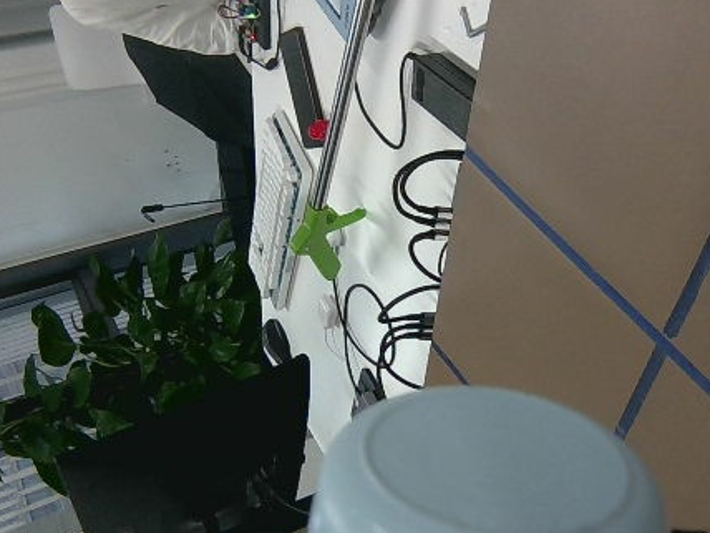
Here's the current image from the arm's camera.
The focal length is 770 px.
What's the depth to the surface at (271, 474)?
=> 1134mm
What's the depth to the surface at (629, 27)?
=> 445mm
What's the depth to the surface at (77, 417)?
=> 2876mm
What's the depth to the surface at (78, 507)?
=> 971mm
What's the depth to the surface at (320, 410)?
=> 1506mm
What's the depth to the surface at (299, 409)?
=> 1060mm
Straight-line distance, the surface at (271, 474) to the surface at (299, 409)?
=> 139mm
Where along the depth axis is the surface at (546, 415), counting from the camera?
=> 138mm
